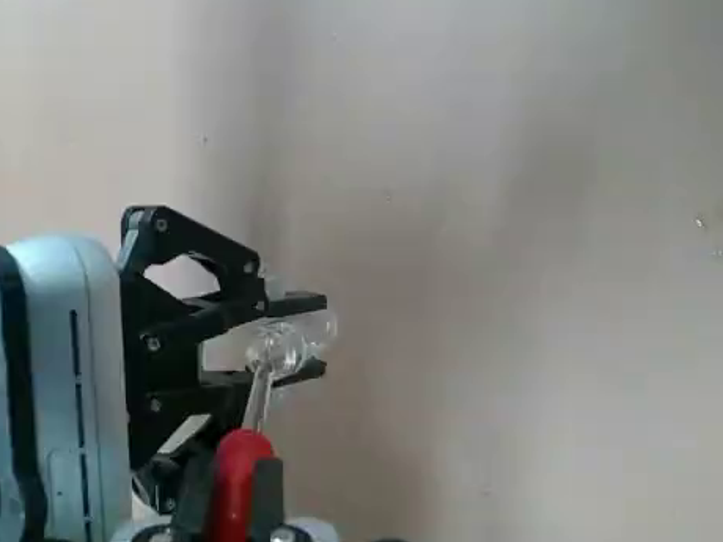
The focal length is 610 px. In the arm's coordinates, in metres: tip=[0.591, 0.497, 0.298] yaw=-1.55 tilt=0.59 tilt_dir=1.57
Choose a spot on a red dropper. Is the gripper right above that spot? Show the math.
Red dropper: pixel (236, 489)
Going straight down, the gripper lands at: (506, 319)
Error right in the image ≈ 0.008 m, ignoring height (the point only appears left of the landing spot because of the viewpoint)
Error up in the image ≈ 0.007 m, ignoring height (the point only appears below the landing spot because of the viewpoint)
Image right, in the arm's axes = (cos(yaw), sin(yaw)) = (cos(-1.55), sin(-1.55)) = (0.021, -1.000)
Image up, in the arm's axes = (-sin(yaw), cos(yaw)) = (1.000, 0.021)
Move = error right × image right + error up × image up = 0.008 × (0.021, -1.000) + 0.007 × (1.000, 0.021) = (0.007, -0.008) m
Goal = tip + move = (0.591, 0.497) + (0.007, -0.008) = (0.598, 0.489) m
Distance to move = √(0.007² + (-0.008)²) = 0.011 m
Lined up (within 0.02 m)? 0.011 < 0.02, so yes
